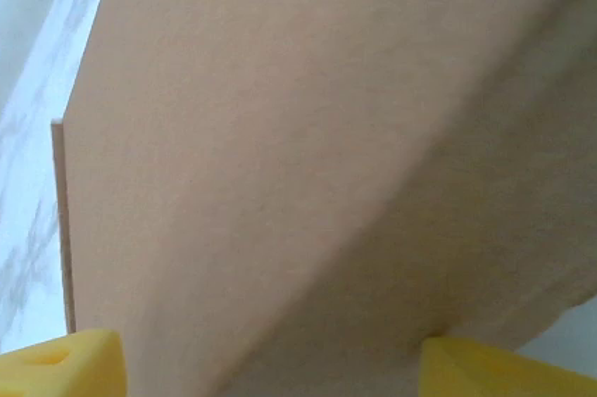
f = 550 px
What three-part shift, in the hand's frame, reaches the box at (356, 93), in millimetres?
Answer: right: 10 mm; up: 48 mm; back: 0 mm
